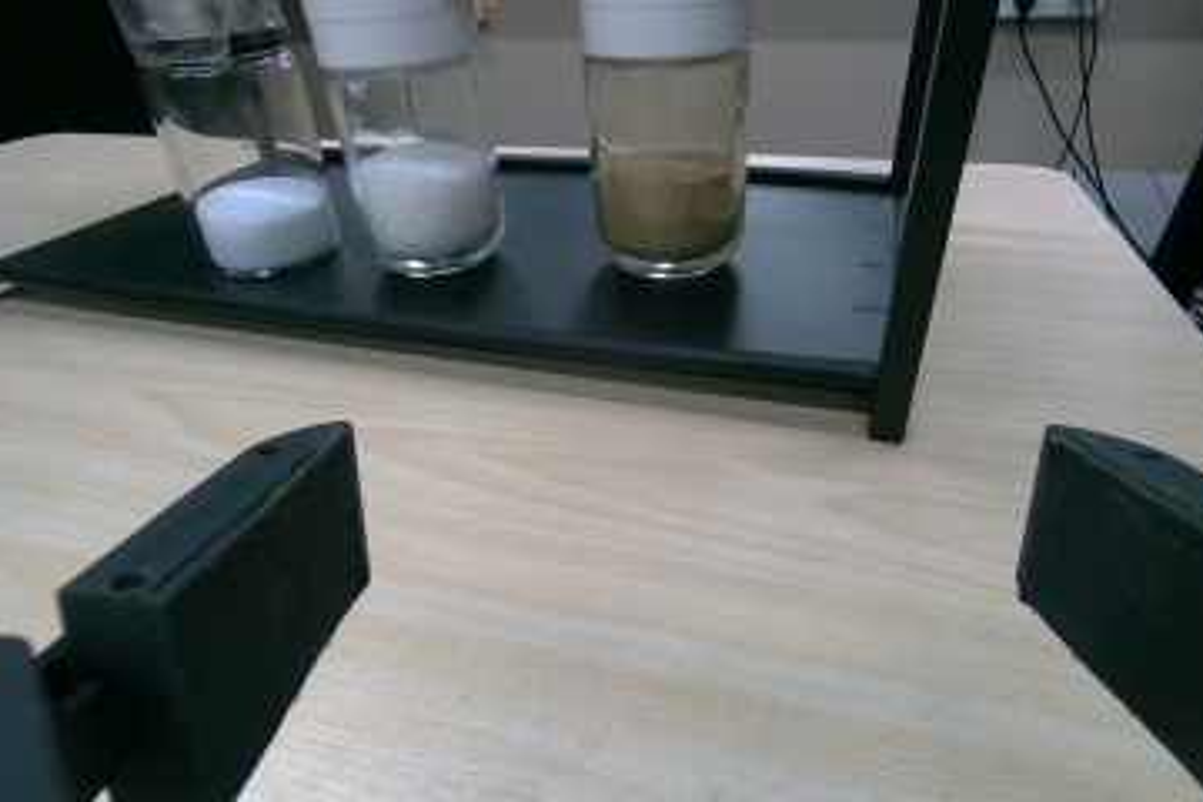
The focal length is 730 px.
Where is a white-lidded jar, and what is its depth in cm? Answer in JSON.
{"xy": [666, 45], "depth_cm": 23.2}
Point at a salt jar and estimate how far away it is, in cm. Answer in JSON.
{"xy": [395, 45], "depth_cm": 24.6}
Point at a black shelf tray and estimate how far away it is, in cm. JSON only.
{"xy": [810, 315], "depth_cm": 25.9}
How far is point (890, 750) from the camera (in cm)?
13.6
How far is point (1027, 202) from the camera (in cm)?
38.7
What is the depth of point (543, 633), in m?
0.16
